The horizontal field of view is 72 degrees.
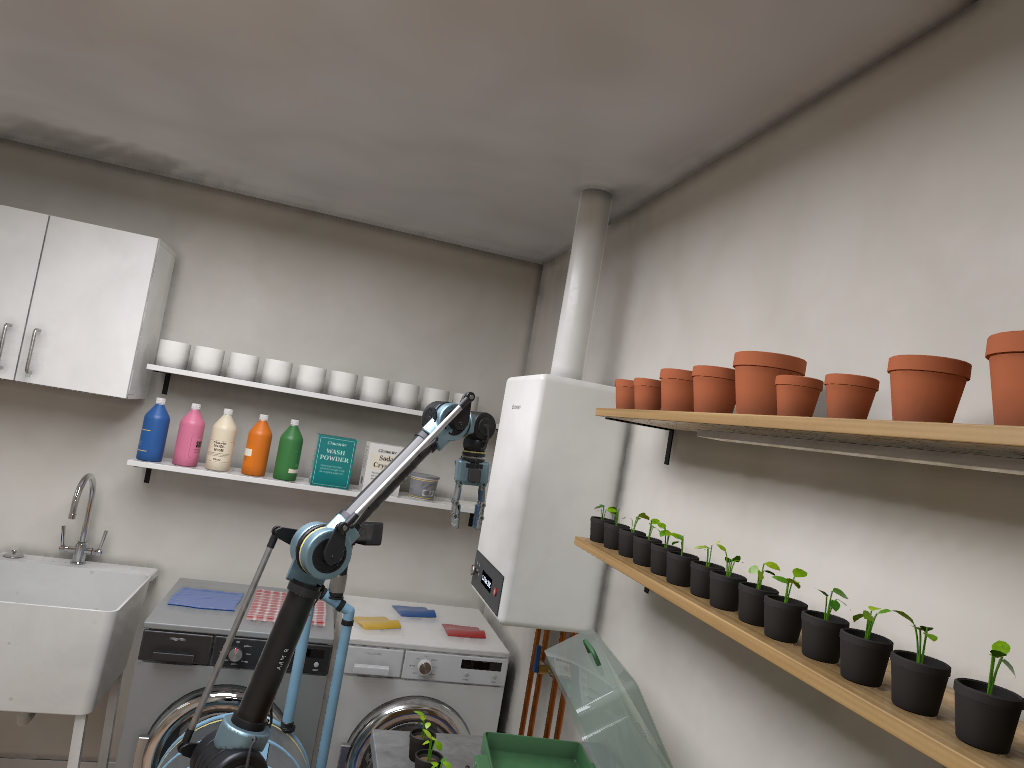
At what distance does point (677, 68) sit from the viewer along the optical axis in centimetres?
142.2

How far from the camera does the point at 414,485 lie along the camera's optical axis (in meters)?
2.917

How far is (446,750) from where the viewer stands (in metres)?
1.652

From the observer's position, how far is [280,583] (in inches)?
116.63

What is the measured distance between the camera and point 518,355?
3238mm

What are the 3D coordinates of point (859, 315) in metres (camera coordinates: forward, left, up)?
(1.211, -0.593, 0.117)

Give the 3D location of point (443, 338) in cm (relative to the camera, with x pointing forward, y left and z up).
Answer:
(315.2, 30.4, 20.2)

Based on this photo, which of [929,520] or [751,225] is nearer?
[929,520]

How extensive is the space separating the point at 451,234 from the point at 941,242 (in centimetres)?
218.7

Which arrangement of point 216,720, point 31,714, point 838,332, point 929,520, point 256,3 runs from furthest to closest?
point 31,714, point 216,720, point 256,3, point 838,332, point 929,520

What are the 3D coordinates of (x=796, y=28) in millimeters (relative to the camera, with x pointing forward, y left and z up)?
(1230, -493, 617)

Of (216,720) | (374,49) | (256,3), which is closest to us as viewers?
(256,3)

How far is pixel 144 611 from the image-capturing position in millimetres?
2831

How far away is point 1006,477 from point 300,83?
170.7cm

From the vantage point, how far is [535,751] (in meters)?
1.684

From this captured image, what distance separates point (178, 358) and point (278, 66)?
1363 millimetres

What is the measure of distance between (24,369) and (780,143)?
251.3cm

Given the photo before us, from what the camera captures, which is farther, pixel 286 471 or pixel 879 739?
pixel 286 471

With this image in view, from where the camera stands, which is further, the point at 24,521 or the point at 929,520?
the point at 24,521

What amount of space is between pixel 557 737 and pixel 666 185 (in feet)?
5.254

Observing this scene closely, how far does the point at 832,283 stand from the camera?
1.294 metres

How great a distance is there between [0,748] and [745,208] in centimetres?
324.2

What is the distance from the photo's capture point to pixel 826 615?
982 millimetres
